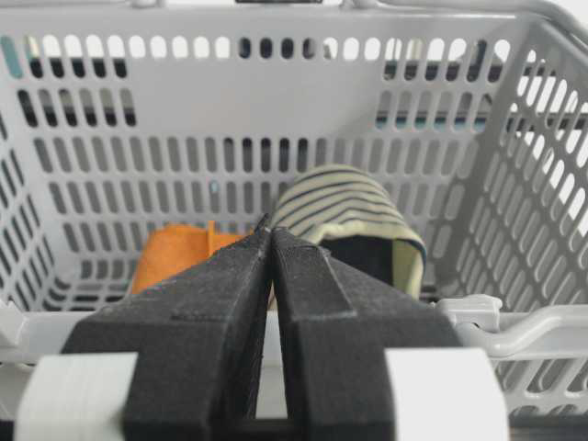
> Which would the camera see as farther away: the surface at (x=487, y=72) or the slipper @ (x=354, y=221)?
surface at (x=487, y=72)
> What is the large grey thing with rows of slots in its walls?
A plastic basket
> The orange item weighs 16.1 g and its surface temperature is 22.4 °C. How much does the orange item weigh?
16.1 g
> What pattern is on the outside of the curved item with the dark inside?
Dark and light stripes
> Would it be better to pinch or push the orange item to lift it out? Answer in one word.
Pinch
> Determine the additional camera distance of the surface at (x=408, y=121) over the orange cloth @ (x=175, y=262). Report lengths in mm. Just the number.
65
